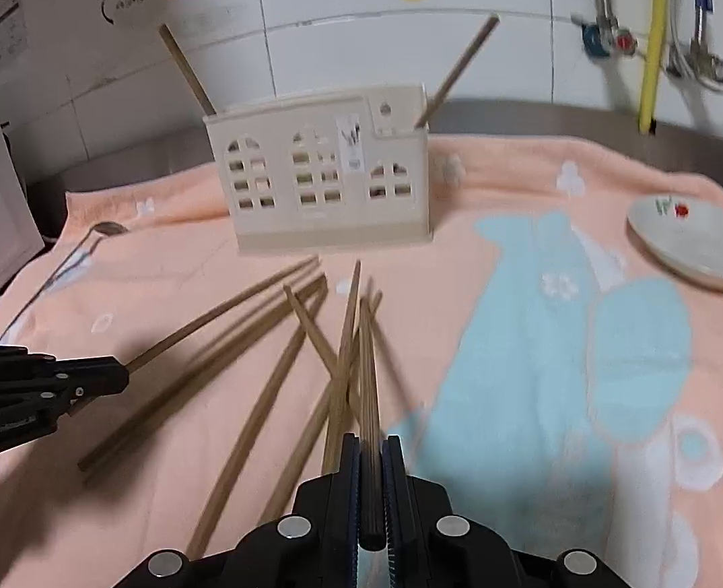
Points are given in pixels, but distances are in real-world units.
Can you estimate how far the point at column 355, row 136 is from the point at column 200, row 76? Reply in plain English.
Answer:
Around 28.1 cm, point to point.
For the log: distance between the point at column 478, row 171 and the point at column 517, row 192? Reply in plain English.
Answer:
Roughly 5.2 cm in a straight line.
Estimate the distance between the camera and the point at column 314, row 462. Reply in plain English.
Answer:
The depth is 19.9 cm.
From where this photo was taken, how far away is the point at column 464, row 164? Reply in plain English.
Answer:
45.0 cm from the camera.
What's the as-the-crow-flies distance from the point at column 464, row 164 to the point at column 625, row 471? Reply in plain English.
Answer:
Looks like 37.0 cm.
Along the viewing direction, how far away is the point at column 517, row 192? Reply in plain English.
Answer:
About 45.1 cm from the camera.
